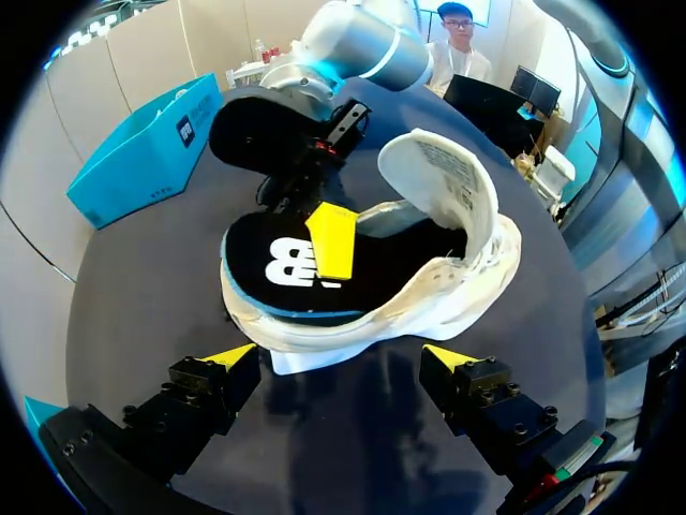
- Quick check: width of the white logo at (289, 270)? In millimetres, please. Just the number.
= 21
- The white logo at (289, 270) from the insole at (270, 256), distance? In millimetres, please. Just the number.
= 12
